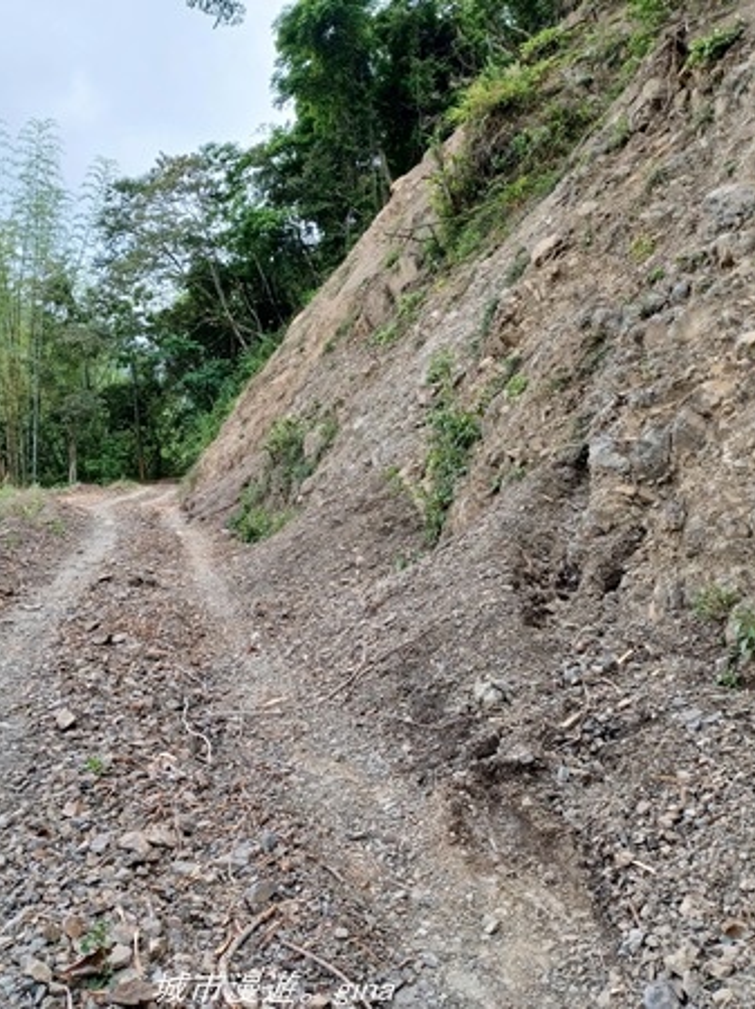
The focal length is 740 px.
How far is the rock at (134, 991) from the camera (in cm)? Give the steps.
Edge pixels: (105, 999), (155, 988)
Physical size ≈ 14.0 cm
Size in the image = sqrt((155 - 105)^2 + (999 - 988)^2) = 51 px
Depth = focal length * physical size / size in the image = 740 * 14.0 / 51 = 203.1 cm
